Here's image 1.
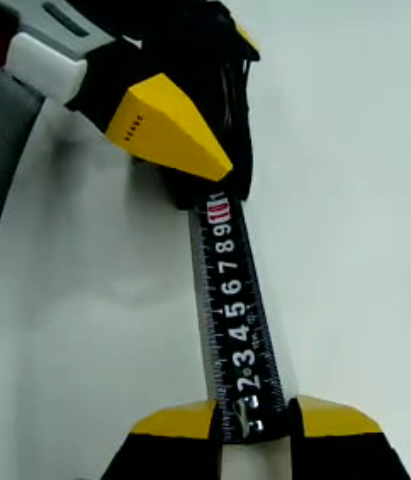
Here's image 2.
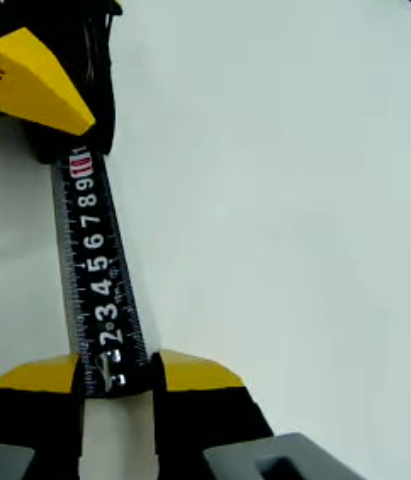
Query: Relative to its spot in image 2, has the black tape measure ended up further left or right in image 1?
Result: right
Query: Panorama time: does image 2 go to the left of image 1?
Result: no
